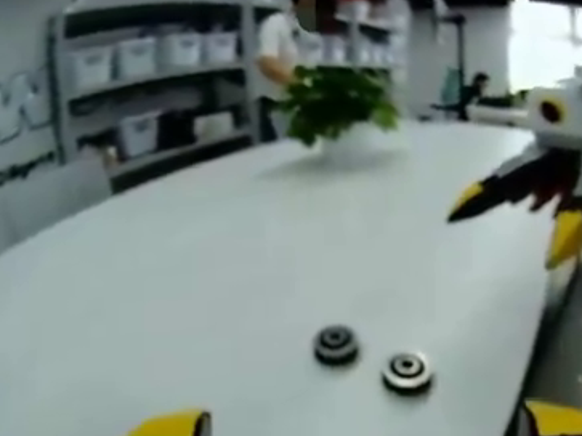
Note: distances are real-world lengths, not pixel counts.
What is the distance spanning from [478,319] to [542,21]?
5245mm

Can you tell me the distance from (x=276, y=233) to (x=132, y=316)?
27.7cm

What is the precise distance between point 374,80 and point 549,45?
4553 mm

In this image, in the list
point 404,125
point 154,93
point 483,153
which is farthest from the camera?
point 154,93

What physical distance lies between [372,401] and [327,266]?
0.229 m

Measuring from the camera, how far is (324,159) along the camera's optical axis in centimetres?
105.5

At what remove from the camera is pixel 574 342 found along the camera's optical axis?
24.0 cm

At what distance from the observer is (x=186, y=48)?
6.721ft

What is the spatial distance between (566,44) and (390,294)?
5.166m

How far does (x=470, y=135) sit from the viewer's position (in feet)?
4.326

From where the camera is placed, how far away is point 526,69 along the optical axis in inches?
143.75

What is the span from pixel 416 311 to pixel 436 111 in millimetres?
1936

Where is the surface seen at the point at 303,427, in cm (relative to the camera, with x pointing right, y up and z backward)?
(0.4, -16.2, -23.2)

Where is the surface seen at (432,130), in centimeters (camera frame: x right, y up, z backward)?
(63.9, 42.4, -146.8)

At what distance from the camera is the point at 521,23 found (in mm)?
3469

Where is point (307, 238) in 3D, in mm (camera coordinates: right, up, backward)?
(26, -32, -551)

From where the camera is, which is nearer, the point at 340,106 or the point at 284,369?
the point at 284,369

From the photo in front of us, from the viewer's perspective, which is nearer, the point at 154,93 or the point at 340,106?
the point at 340,106

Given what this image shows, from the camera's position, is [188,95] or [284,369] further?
[188,95]

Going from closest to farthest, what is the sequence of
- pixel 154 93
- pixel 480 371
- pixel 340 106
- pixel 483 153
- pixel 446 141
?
pixel 480 371 < pixel 340 106 < pixel 483 153 < pixel 446 141 < pixel 154 93

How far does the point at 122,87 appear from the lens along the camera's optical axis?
76.04 inches

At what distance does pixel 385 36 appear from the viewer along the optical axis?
3.712 m

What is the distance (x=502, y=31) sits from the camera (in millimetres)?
3706
